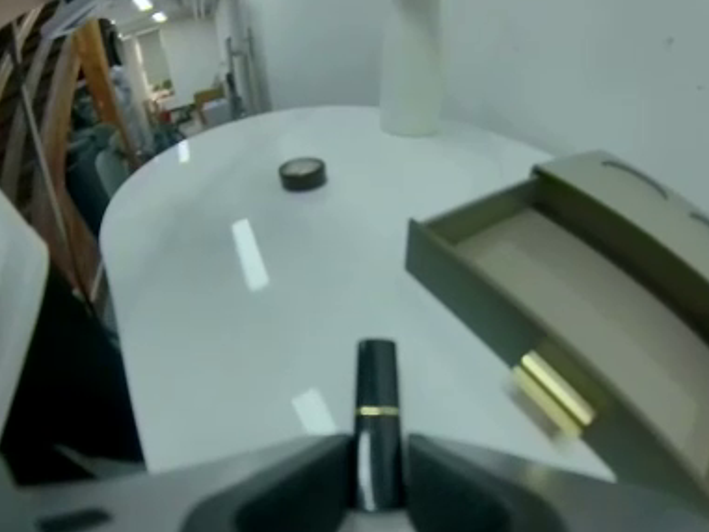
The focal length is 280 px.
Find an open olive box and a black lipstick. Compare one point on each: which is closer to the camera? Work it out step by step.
Open olive box: at (613, 296), depth ≈ 16.9 cm
Black lipstick: at (374, 391), depth ≈ 12.5 cm
Compare the depths: 12.5 < 16.9
Closer to the camera: black lipstick
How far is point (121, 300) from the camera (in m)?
0.174
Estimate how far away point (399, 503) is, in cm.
10.4
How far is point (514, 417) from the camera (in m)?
0.124
